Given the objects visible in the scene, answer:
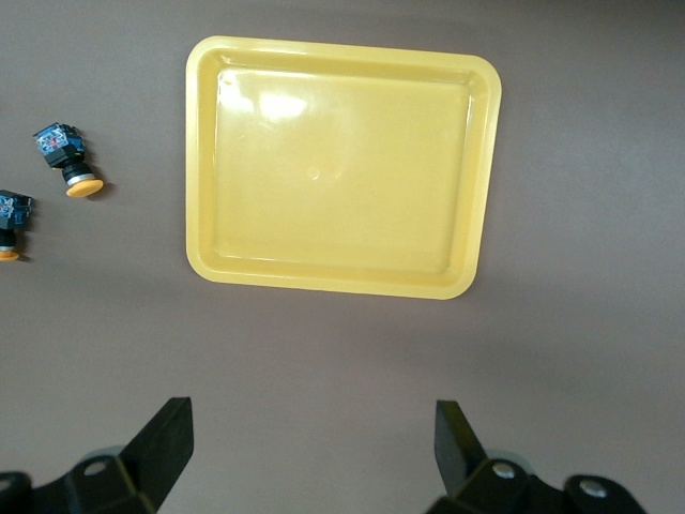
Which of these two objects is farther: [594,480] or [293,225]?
[293,225]

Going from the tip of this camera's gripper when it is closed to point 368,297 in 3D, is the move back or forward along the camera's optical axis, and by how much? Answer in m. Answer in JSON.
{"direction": "forward", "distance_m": 0.343}

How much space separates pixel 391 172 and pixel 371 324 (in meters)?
0.186

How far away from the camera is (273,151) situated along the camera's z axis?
473 mm

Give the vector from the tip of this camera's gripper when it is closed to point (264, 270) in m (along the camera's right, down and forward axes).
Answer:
(-0.083, -0.046, 0.322)

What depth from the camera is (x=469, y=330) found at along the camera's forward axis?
0.514m

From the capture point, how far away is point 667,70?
44.8 cm

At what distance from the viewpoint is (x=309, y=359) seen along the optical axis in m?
0.525

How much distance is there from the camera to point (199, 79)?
43.6 cm

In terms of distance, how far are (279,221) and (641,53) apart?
0.439m

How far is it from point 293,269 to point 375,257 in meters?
0.098

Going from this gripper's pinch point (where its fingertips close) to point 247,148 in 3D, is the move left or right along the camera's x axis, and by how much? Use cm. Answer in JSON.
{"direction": "left", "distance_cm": 10.1}

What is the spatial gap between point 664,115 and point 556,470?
1.512 feet

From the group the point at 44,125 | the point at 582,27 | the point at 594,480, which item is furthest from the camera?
the point at 44,125

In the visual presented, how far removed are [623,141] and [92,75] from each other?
1.980 ft

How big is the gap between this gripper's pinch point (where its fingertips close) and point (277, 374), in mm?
385

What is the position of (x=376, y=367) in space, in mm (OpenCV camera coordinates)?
(39, 139, 526)

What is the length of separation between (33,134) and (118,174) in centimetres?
10.5

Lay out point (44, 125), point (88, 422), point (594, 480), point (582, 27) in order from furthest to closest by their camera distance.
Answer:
point (88, 422), point (44, 125), point (582, 27), point (594, 480)

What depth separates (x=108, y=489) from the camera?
98mm

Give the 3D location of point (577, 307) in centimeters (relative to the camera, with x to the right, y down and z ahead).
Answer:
(28.5, 6.0, 50.5)

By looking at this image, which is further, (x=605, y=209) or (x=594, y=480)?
(x=605, y=209)

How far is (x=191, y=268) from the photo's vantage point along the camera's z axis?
1.654 feet

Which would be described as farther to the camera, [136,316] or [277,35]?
[136,316]

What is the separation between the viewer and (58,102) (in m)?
0.467

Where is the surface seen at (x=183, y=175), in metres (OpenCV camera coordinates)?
(-0.189, -0.098, 0.482)

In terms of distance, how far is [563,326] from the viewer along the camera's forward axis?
510mm
